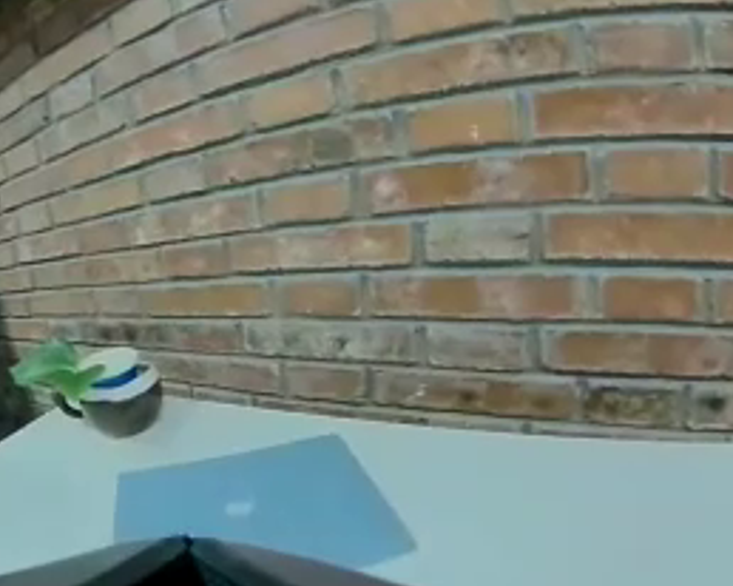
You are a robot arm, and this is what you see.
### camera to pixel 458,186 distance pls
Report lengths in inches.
about 18.5 inches

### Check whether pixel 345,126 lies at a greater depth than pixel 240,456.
yep

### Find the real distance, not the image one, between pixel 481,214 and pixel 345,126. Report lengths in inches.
about 6.8 inches

